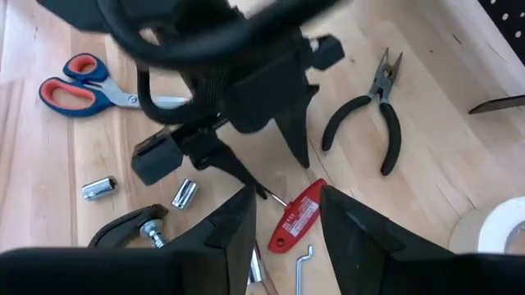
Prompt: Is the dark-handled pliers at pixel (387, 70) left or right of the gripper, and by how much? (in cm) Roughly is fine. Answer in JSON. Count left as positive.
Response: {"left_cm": -13}

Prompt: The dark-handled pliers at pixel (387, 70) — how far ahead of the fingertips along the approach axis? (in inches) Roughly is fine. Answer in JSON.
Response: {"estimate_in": 8}

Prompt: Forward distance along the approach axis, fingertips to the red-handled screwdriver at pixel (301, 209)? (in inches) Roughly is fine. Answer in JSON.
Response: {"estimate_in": 4}

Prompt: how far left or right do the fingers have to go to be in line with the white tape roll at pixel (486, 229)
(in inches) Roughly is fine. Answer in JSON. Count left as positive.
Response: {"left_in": -6}

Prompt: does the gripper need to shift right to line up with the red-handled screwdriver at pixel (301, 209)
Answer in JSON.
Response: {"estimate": true}

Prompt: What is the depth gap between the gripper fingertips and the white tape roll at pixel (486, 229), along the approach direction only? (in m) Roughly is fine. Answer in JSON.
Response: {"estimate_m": 0.07}

